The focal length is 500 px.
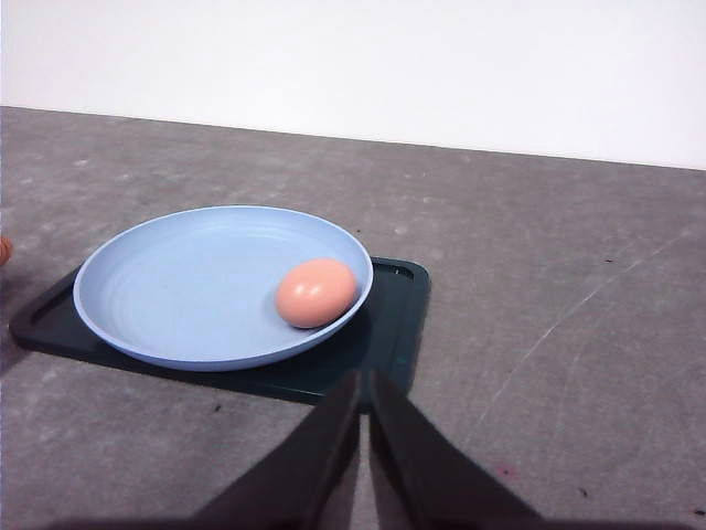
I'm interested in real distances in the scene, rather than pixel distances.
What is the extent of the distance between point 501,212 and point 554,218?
5.3cm

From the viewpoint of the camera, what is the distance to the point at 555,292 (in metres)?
0.40

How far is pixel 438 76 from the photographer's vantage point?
0.67m

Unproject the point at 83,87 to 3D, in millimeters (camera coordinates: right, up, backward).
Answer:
(-437, 276, -785)

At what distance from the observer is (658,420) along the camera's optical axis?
0.29 metres

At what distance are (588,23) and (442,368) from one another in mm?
508

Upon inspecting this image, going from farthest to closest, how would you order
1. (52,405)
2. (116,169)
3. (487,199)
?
(116,169)
(487,199)
(52,405)

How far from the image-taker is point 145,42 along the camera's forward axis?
0.73m

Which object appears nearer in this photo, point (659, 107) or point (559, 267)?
point (559, 267)

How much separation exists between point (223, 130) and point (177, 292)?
0.45m

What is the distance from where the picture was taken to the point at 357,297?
339mm

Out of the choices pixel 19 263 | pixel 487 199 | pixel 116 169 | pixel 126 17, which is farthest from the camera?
pixel 126 17

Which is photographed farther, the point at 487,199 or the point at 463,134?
the point at 463,134

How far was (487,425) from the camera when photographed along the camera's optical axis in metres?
0.28

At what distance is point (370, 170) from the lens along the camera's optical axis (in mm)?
624

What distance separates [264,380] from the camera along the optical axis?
11.60 inches

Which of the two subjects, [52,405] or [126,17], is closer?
[52,405]

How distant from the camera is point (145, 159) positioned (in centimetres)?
63.0

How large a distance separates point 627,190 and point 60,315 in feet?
1.93

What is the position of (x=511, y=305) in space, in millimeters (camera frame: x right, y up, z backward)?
(113, -32, -380)

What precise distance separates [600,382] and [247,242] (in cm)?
28.4

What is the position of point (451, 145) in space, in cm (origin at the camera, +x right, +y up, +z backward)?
(12.7, 16.9, -71.3)

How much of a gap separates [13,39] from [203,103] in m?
0.32
